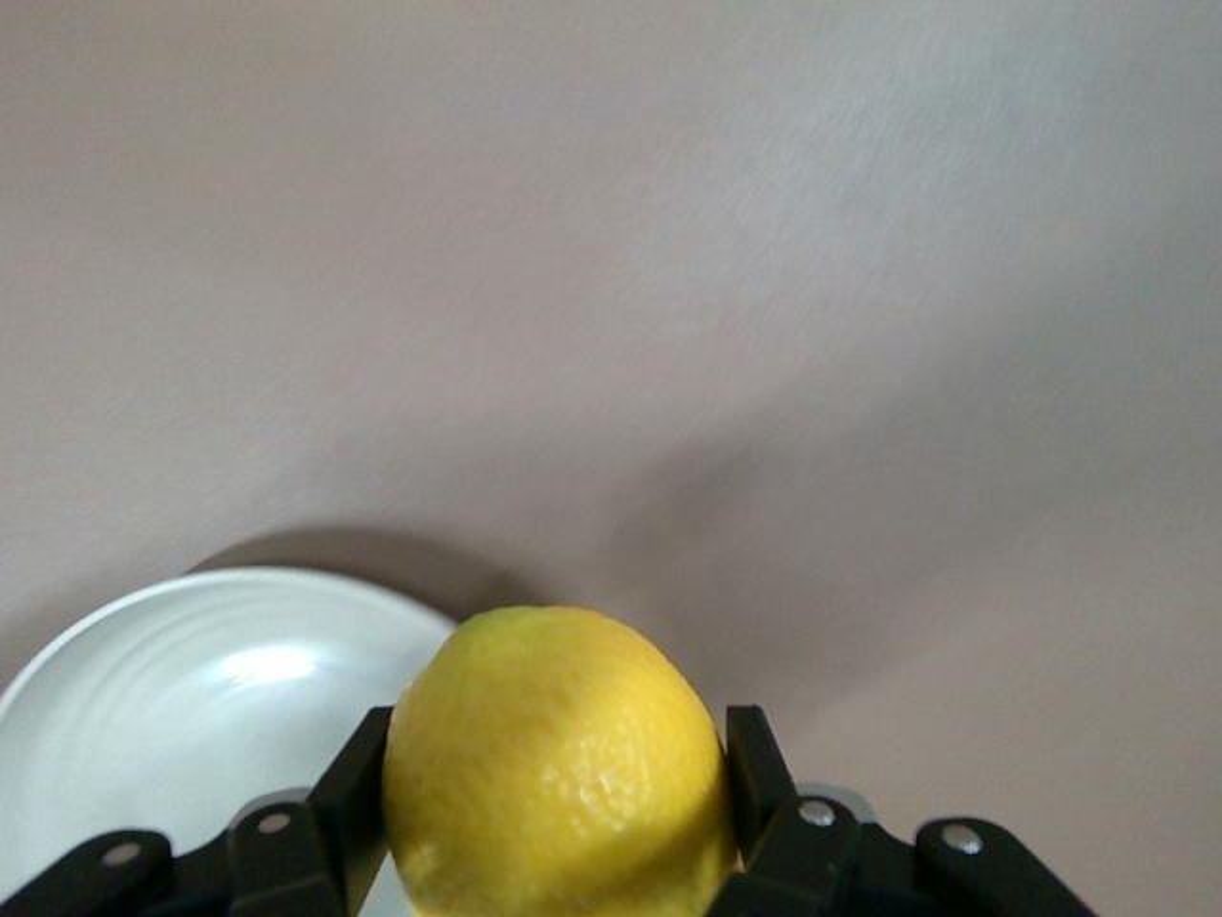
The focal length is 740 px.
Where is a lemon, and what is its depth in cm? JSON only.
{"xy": [554, 761], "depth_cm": 11.8}
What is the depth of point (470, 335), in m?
0.219
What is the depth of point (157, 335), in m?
0.224
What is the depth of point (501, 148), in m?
0.211
